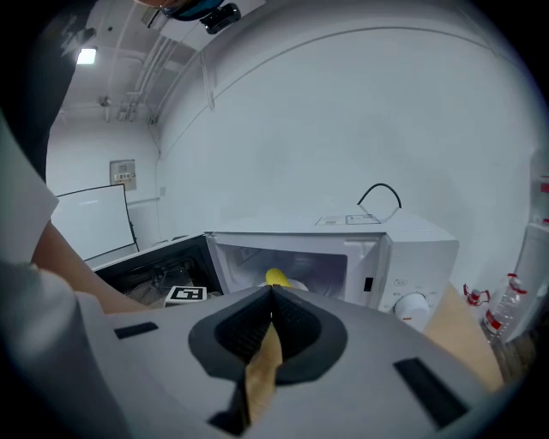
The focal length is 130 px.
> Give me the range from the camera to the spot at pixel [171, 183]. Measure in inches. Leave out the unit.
57.5
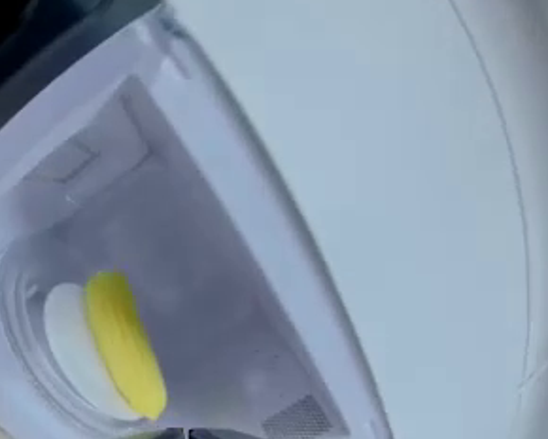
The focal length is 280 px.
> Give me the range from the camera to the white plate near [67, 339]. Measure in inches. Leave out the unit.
6.7
